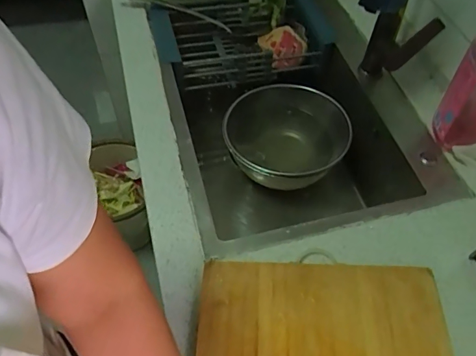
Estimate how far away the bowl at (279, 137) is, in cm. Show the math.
Edges: (222, 135), (353, 135)
Physical size ≈ 28.0 cm
Size in the image = 353 - 222 = 131 px
Focal length ≈ 410 px
Depth = focal length · physical size / size in the image = 410 · 28.0 / 131 = 87.6 cm
